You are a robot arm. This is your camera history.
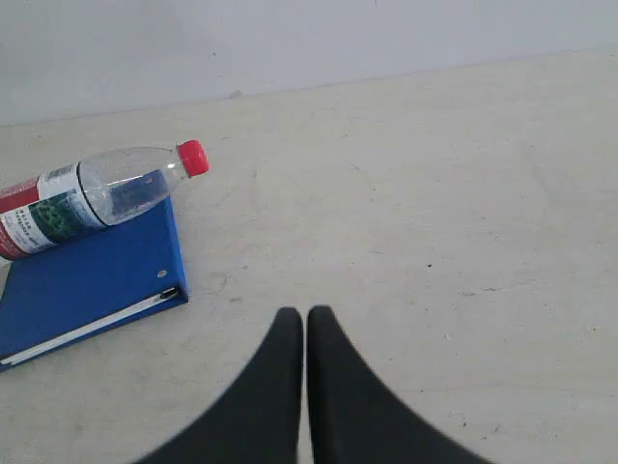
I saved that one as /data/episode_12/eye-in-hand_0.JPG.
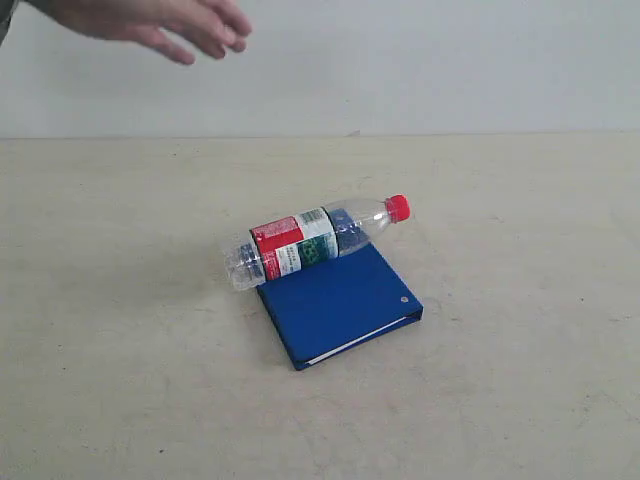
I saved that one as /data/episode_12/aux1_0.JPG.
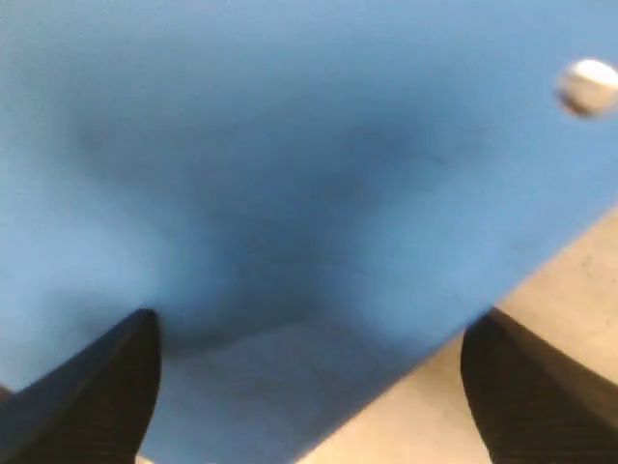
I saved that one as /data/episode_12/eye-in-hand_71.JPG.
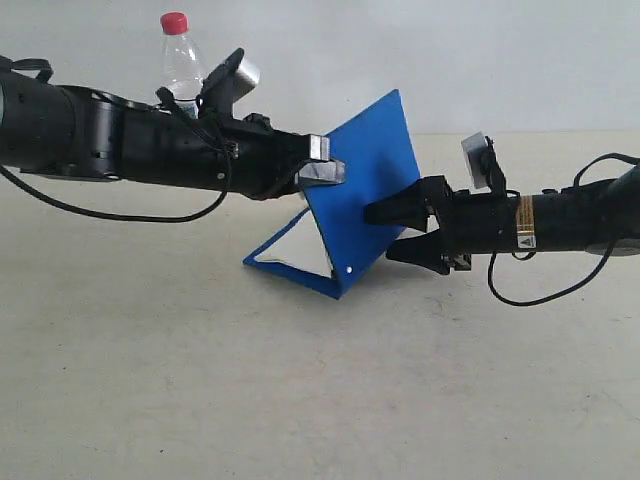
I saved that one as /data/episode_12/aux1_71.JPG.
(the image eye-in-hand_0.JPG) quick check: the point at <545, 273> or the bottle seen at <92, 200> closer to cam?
the point at <545, 273>

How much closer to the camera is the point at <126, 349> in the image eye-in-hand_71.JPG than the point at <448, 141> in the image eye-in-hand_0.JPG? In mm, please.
395 millimetres

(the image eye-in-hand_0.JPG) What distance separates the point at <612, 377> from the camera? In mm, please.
around 266 millimetres

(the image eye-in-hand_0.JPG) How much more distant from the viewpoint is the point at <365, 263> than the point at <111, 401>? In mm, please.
around 57 millimetres

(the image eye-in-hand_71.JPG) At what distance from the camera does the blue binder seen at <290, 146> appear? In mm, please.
around 104 millimetres

